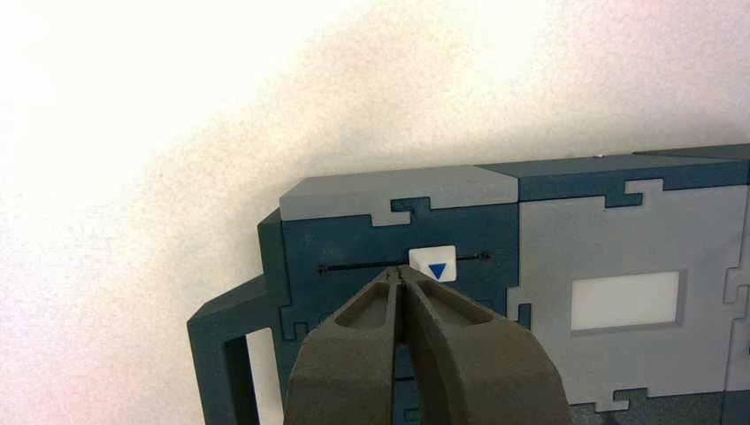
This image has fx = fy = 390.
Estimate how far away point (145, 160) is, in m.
0.23
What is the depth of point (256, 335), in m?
0.26
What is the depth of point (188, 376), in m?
0.27
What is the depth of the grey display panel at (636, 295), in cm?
17.9
